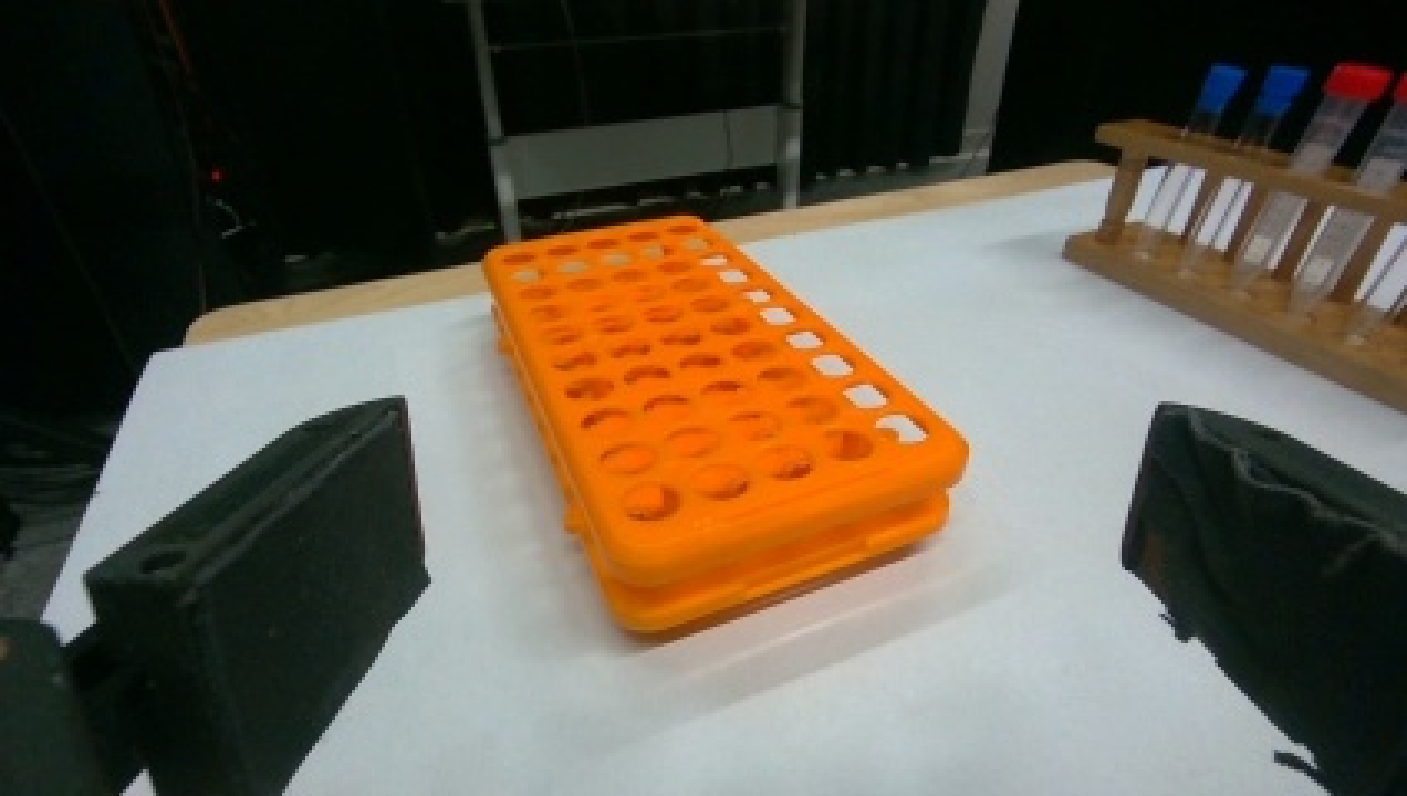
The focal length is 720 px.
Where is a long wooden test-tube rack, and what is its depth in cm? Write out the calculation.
Position in the image: (1312, 339)
Opposite edges: (1232, 328), (1285, 168)
Span in pixels = sqrt((1285 - 1232)^2 + (328 - 168)^2) = 169 px
Actual span: about 8.3 cm
Distance from the camera = focal length * actual span / span in pixels = 720 * 8.3 / 169 = 35.4 cm
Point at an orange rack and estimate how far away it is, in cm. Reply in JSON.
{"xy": [758, 465], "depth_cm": 23.0}
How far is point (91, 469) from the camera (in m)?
1.218
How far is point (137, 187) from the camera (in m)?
1.145
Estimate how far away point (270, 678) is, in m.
0.064
